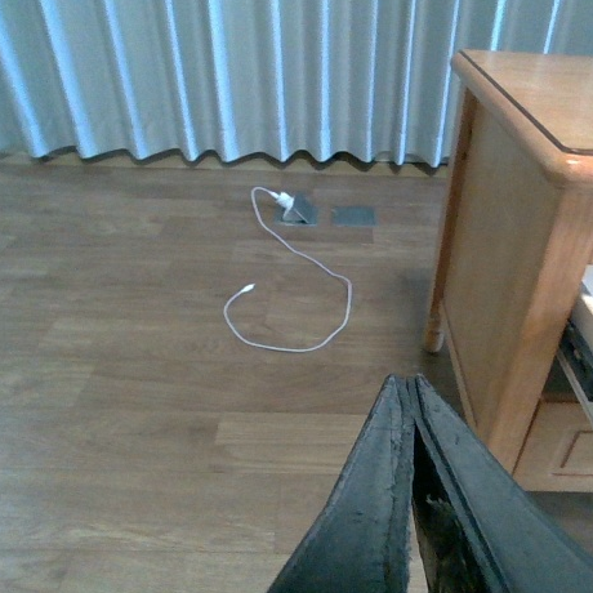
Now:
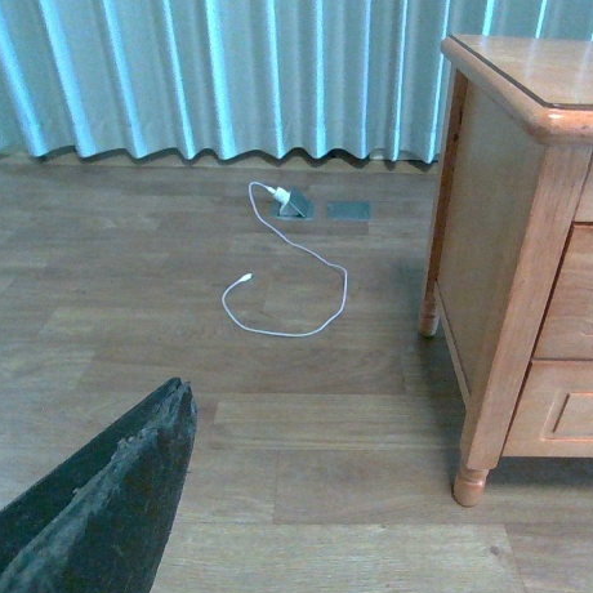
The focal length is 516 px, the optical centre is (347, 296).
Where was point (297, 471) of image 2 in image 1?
[298, 496]
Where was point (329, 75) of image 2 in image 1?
[334, 77]
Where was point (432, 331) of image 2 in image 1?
[436, 348]
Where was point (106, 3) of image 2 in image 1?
[108, 3]
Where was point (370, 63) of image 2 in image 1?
[376, 65]
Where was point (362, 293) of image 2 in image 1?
[366, 305]
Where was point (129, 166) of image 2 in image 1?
[131, 168]
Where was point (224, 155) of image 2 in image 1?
[227, 157]
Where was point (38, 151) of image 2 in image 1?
[38, 152]
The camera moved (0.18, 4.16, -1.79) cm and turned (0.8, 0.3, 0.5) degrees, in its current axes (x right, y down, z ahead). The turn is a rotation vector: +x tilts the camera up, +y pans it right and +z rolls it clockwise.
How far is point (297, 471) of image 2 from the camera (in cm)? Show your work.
In image 1: (298, 496)
Lens distortion: small
With the camera's turn undone = (298, 496) rotated by (-0.8, -0.3, -0.5) degrees = (297, 505)
Disparity in y = 505 − 471 = 34 px
Pixels from centre = 505 − 296 = 209 px
Depth = (focal length × move down − pixels from centre × move ahead) / disparity = (516 × 4.16 − 209 × (-1.79)) / 34 = (2146.56 − (-374.11)) / 34 = 2520.67 / 34 = 74.1 cm
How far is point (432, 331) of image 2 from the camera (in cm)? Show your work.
In image 1: (436, 348)
Lens distortion: small
With the camera's turn undone = (436, 348) rotated by (-0.8, -0.3, -0.5) degrees = (434, 354)
Disparity in y = 354 − 331 = 23 px
Pixels from centre = 354 − 296 = 58 px
Depth = (focal length × move down − pixels from centre × move ahead) / disparity = (516 × 4.16 − 58 × (-1.79)) / 23 = (2146.56 − (-103.82)) / 23 = 2250.38 / 23 = 97.8 cm
